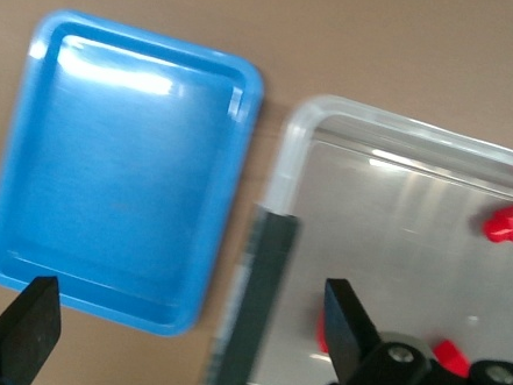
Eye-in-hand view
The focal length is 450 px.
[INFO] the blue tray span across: 27 cm.
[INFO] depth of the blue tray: 54 cm.
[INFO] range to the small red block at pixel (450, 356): 51 cm.
